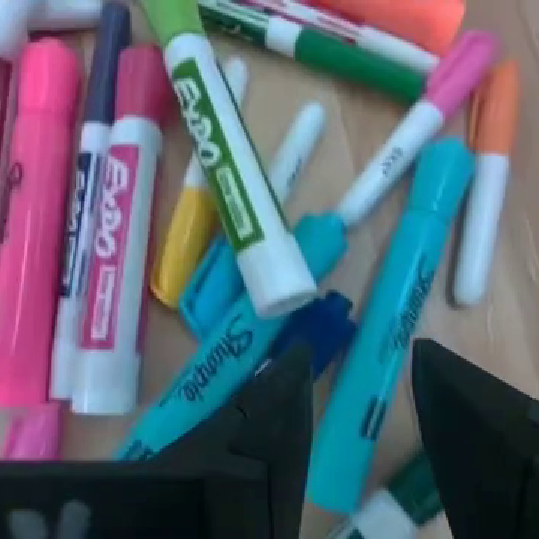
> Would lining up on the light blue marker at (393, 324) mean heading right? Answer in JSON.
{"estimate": true}
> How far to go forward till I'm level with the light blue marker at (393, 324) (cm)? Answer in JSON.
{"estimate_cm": 3.5}
